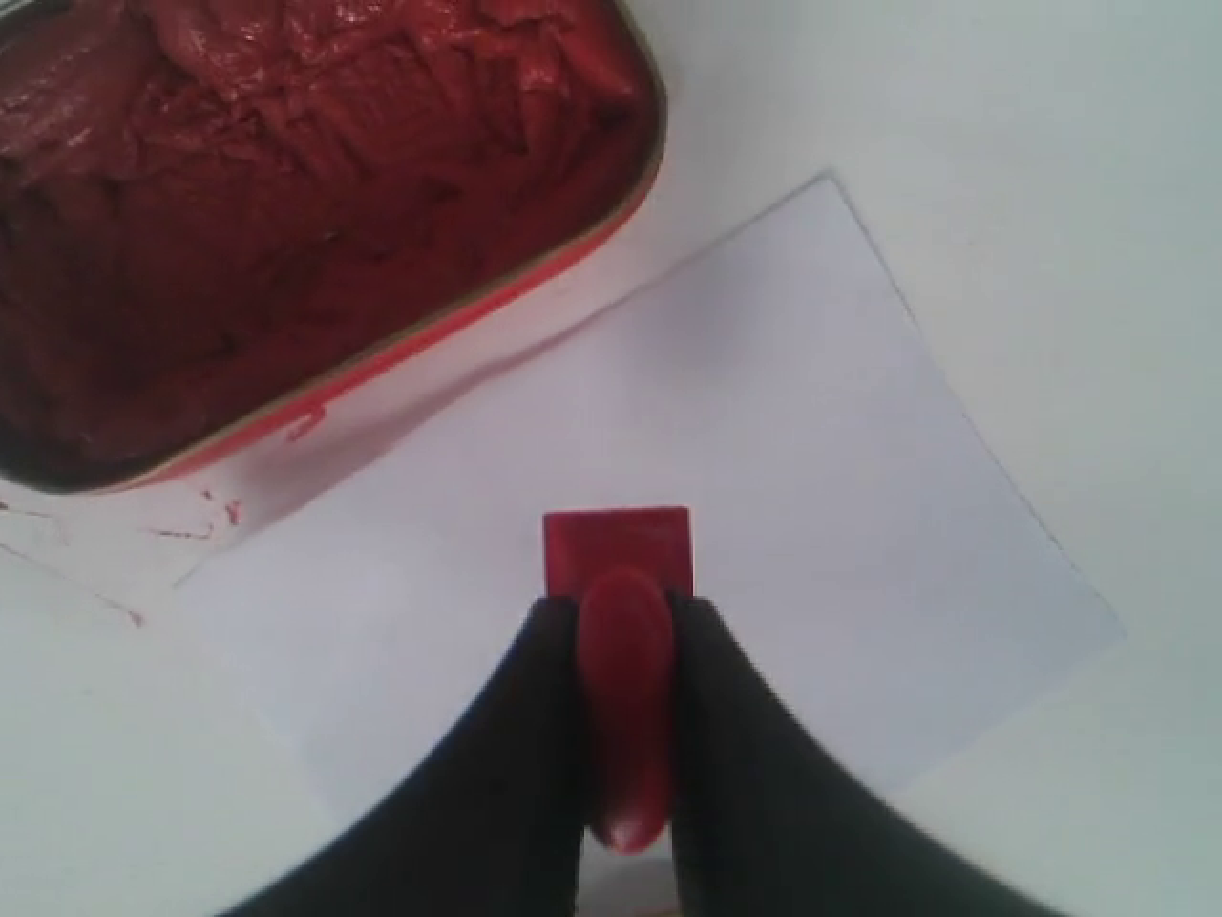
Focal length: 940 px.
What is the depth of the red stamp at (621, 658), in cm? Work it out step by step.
Actual size ≈ 4.2 cm
Edge pixels: (617, 510), (627, 850)
Size in the image = √((627 − 617)² + (850 − 510)²) = 340 px
Depth = focal length × actual size ÷ size in the image = 940 × 4.2 ÷ 340 = 11.6 cm
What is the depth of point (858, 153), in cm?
18.9
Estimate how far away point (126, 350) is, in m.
0.170
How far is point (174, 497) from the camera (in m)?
0.182
